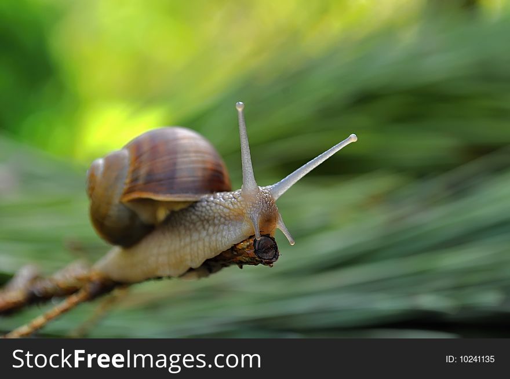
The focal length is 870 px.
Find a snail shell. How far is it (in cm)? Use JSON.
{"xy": [152, 182], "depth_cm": 21.3}
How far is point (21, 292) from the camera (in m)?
0.23
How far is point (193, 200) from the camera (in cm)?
21.6
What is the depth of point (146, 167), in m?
0.21
